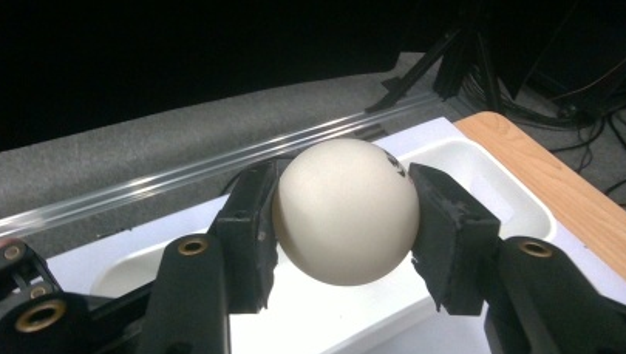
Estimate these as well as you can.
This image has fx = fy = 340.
From the lens, point (x=323, y=5) is about 41.9 in away.
The white ball at (x=345, y=211) appears at a camera distance of 3.2 in.
In camera coordinates, point (x=189, y=23) has a depth of 38.1 in.
The camera is separated from point (x=619, y=53) by 41.2 in.
Of point (x=277, y=198) and point (x=368, y=108), the camera is closer to point (x=277, y=198).
